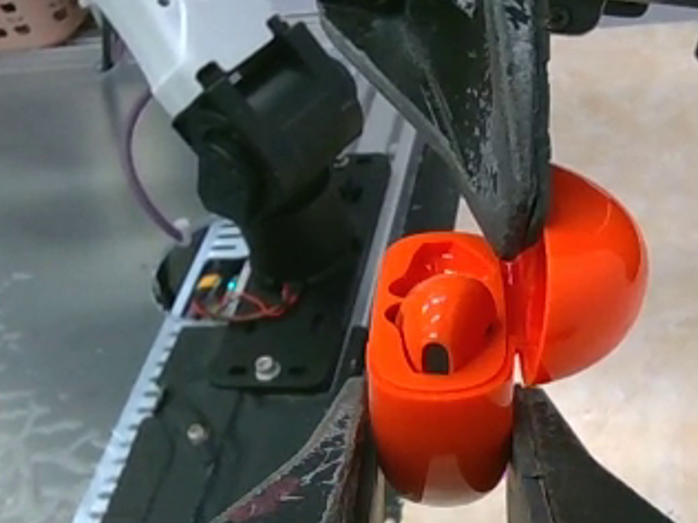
3D distance between pixel 639,9 and pixel 96,129: 0.61 m
3D distance between pixel 436,519 and pixel 56,411: 0.24 m
3D distance between pixel 224,506 and pixel 498,243: 0.36 m
estimated depth of pixel 436,519: 0.41 m
pixel 96,129 distance to camera: 0.73 m
